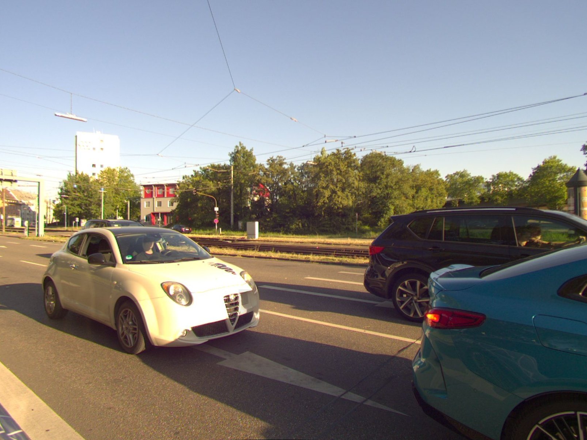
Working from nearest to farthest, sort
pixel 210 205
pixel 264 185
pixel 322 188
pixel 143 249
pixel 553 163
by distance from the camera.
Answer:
pixel 143 249 → pixel 322 188 → pixel 264 185 → pixel 210 205 → pixel 553 163

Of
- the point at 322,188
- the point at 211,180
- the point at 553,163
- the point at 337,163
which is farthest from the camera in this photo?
the point at 553,163

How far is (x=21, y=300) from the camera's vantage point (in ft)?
23.2

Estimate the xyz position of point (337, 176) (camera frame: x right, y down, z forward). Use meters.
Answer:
(5.65, -5.42, 47.29)

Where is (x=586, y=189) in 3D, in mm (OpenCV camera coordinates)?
(21491, -2213, 27991)

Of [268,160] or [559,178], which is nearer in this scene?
[268,160]

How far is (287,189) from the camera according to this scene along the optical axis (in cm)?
5775

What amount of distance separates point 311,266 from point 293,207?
39.8m

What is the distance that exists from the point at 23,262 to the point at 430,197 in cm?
5657

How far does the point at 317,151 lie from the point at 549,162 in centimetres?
5290

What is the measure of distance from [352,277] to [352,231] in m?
37.8

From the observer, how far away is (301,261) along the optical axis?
14415 millimetres

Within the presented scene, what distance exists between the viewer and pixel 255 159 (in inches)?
2583

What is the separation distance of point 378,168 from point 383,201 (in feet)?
17.8

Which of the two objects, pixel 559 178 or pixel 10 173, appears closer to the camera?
pixel 10 173

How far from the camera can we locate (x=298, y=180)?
6195 cm

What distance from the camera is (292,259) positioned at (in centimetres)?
1479

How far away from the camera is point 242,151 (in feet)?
201

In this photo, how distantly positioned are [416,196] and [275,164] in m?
21.9

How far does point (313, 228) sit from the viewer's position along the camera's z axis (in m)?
49.3

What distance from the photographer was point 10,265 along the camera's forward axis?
519 inches

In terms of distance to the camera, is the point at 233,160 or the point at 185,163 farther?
the point at 233,160

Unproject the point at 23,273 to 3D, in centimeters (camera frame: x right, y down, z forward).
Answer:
(-854, 165, 1118)
